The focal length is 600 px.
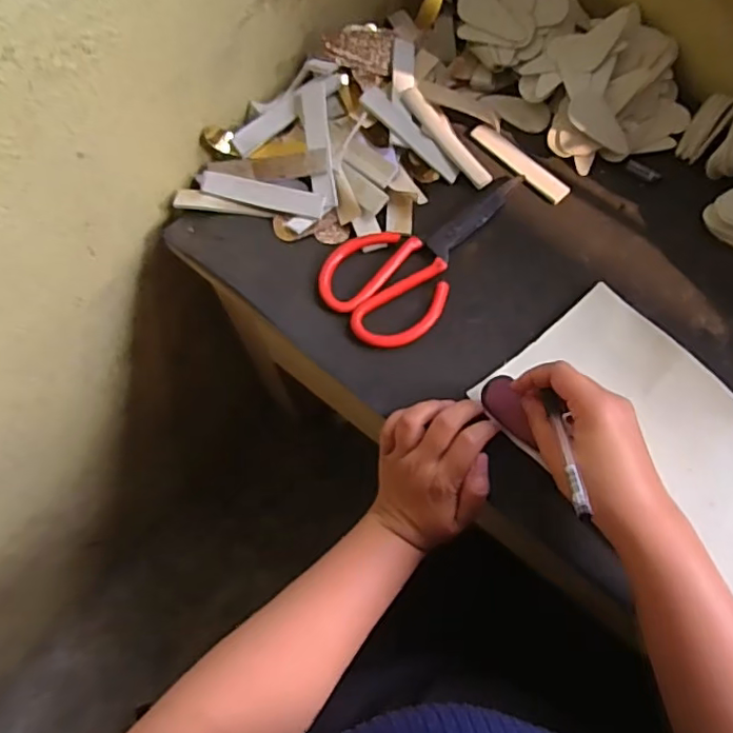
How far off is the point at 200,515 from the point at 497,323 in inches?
23.13

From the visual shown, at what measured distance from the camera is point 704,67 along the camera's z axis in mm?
542

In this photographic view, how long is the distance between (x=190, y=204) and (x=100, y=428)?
272 mm

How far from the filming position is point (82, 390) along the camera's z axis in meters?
0.601

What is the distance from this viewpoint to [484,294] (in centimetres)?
49.1

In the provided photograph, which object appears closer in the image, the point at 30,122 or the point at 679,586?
the point at 679,586

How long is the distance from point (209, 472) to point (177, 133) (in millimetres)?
524

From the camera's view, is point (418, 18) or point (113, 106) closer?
point (113, 106)

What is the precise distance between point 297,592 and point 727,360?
376 mm

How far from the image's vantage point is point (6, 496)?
611mm

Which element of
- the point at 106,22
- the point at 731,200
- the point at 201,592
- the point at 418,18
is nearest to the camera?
the point at 106,22

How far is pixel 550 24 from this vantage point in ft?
1.784

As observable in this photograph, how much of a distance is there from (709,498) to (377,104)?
1.354ft

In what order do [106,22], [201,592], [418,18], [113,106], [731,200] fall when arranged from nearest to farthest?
[106,22] < [113,106] < [731,200] < [418,18] < [201,592]

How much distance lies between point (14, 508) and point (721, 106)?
30.61 inches

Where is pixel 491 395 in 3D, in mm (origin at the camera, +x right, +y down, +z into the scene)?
(96, 21, 443)

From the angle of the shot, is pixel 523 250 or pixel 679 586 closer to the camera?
pixel 679 586

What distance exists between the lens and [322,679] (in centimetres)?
38.9

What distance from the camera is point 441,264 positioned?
49.4 cm

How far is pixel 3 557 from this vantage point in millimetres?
669

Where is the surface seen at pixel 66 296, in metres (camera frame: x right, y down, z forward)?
(-0.240, -0.057, 0.516)

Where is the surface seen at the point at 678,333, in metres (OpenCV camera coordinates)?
(0.256, -0.027, 0.467)

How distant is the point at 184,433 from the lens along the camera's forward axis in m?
0.875
